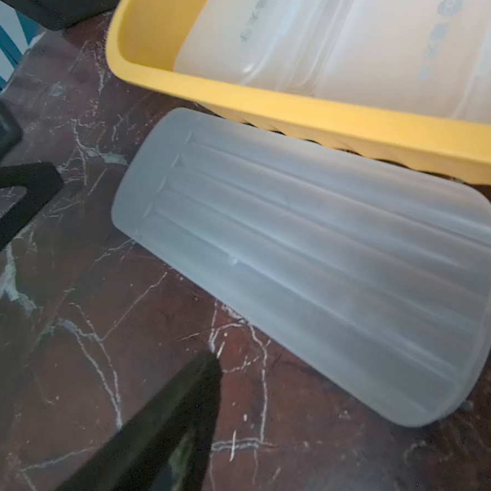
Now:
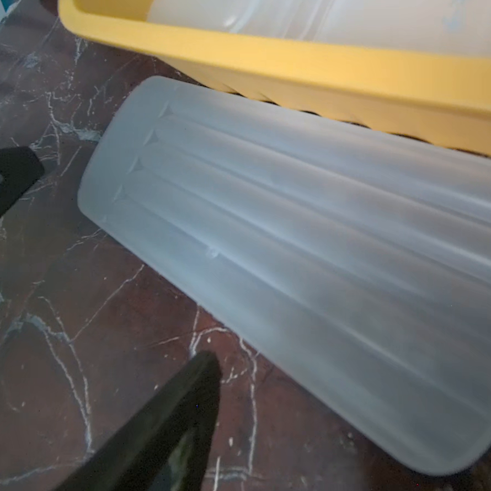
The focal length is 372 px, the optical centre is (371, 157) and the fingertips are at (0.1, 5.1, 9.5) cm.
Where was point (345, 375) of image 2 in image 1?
[344, 356]
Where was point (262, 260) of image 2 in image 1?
[276, 265]
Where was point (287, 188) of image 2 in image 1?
[295, 206]
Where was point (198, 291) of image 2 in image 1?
[222, 291]
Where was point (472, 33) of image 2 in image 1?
[439, 82]
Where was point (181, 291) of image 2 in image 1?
[205, 292]
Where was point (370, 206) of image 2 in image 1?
[363, 219]
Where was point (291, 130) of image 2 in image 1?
[297, 157]
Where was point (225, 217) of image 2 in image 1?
[244, 229]
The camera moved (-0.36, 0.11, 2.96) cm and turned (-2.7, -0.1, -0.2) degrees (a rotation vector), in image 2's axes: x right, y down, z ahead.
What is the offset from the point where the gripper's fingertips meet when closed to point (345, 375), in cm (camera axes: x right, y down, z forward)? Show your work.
Same point in image 1: (344, 356)
Lens distortion: small
Without the rotation = (344, 356) rotated by (2.7, 0.1, 0.2) degrees = (345, 334)
Disparity in y = 334 - 375 = -41 px
Pixels from centre = 334 - 157 = 177 px
Depth = (focal length × move down - pixels from centre × move ahead) / disparity = (372 × 0.11 - 177 × 2.96) / (-41) = (40.92 - 523.92) / (-41) = -483 / (-41) = 11.8 cm
Right of the camera ≈ -0.8 cm
Down from the camera ≈ 6.5 cm
From the fingertips = (right, down, depth) - fingertips = (-0.8, 6.5, 11.8) - (0.1, 5.1, 9.5) = (-0.9, 1.4, 2.3) cm
Between the fingers? no
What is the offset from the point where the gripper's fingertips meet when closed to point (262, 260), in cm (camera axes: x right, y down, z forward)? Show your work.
Same point in image 1: (276, 265)
Lens distortion: small, but non-square pixels can throw off triangulation
Depth by eye ≈ 13.2 cm
Right of the camera ≈ -3.9 cm
Down from the camera ≈ 3.4 cm
From the fingertips = (right, down, depth) - fingertips = (-3.9, 3.4, 13.2) - (0.1, 5.1, 9.5) = (-4.0, -1.7, 3.7) cm
Between the fingers? no
